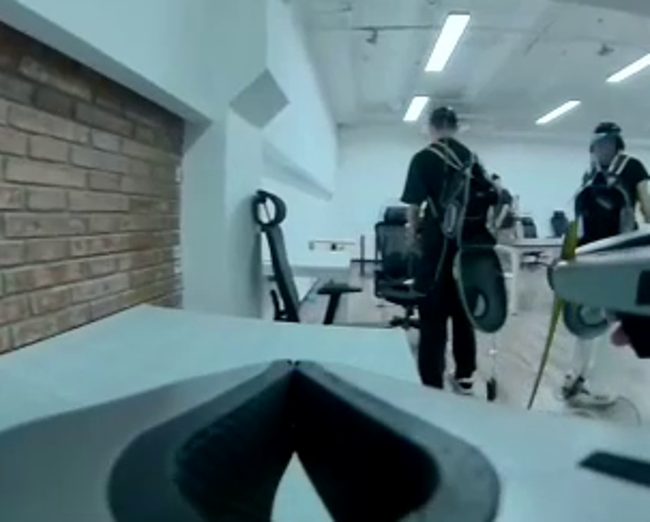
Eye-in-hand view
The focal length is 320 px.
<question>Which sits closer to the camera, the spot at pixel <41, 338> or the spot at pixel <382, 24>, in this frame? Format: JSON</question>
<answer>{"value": "spot at pixel <41, 338>"}</answer>
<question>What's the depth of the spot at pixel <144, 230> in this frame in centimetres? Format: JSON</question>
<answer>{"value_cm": 95.0}</answer>
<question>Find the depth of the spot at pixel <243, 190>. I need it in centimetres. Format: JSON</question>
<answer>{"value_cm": 129.6}</answer>
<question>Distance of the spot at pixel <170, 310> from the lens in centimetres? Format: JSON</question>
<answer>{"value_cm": 92.6}</answer>
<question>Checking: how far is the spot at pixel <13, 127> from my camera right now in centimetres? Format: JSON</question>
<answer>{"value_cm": 45.3}</answer>
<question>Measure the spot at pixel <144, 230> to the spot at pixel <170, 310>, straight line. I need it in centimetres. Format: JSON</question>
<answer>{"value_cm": 27.2}</answer>
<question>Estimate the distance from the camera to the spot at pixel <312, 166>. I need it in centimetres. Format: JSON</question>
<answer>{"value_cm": 319.5}</answer>
